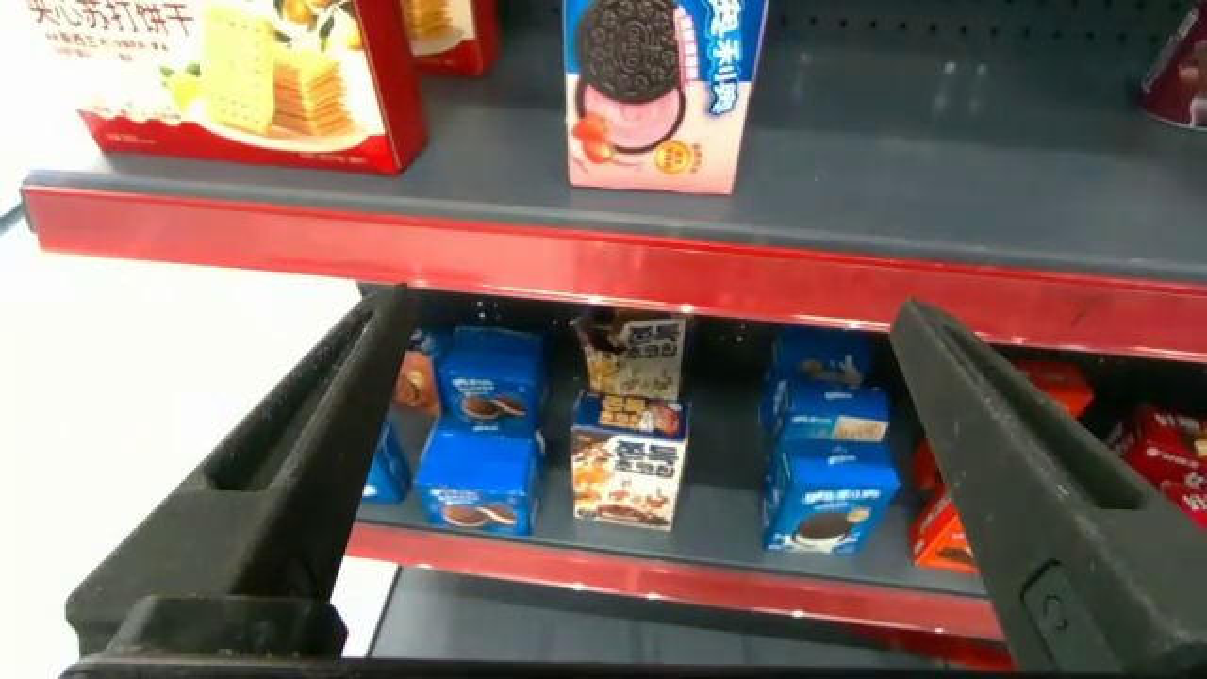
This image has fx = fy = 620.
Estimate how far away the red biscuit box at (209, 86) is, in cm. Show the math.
True size ≈ 20.5 cm
Opposite edges: (63, 86), (417, 86)
Apparent size = 417 − 63 = 354 px
Depth = focal length × true size / apparent size = 620 × 20.5 / 354 = 35.9 cm
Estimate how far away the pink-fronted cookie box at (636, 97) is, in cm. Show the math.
True size ≈ 9.4 cm
Opposite edges: (566, 97), (749, 97)
Apparent size = 749 − 566 = 183 px
Depth = focal length × true size / apparent size = 620 × 9.4 / 183 = 31.8 cm
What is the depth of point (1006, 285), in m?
0.31
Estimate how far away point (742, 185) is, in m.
0.36
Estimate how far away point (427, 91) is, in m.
0.43
